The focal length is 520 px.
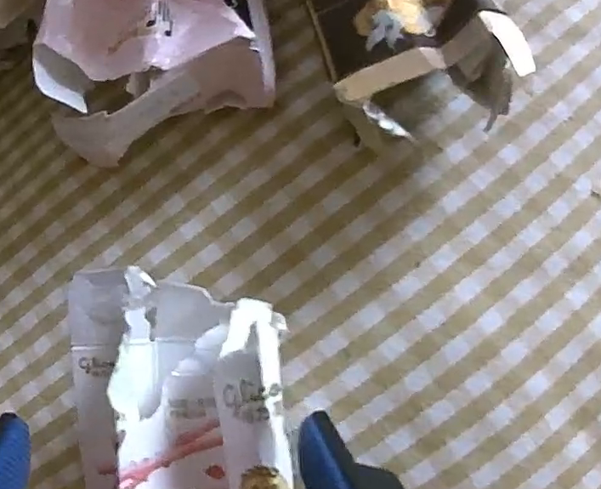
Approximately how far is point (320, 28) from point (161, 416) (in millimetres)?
109

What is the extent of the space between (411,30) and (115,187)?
101 millimetres

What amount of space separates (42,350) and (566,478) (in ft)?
0.51

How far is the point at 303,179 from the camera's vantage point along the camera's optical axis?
148mm

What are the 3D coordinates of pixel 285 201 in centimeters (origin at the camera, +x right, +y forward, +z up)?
(-0.4, 14.7, 1.2)

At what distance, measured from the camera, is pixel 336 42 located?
5.31 inches

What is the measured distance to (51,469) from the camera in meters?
0.13

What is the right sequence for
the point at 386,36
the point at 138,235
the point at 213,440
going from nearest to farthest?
the point at 213,440 < the point at 386,36 < the point at 138,235

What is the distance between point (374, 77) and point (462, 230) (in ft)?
0.15

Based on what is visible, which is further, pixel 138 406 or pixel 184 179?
pixel 184 179

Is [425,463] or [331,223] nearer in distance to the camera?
[425,463]

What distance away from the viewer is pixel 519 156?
0.14m

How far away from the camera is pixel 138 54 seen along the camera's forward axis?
0.13m

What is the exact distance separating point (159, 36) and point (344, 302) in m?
0.09

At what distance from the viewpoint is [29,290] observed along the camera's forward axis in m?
0.15

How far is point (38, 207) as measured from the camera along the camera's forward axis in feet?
0.53

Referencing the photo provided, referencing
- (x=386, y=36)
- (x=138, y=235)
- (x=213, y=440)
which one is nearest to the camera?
(x=213, y=440)

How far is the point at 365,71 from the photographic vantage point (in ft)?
0.42

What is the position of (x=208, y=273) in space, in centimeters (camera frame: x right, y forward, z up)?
(-2.6, 14.4, -0.8)

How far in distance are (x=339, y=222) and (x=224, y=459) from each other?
0.07 meters

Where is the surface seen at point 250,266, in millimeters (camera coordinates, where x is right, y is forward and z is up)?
(-14, 143, -6)

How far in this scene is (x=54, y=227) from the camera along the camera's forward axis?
6.22 inches

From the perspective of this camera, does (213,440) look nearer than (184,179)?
Yes
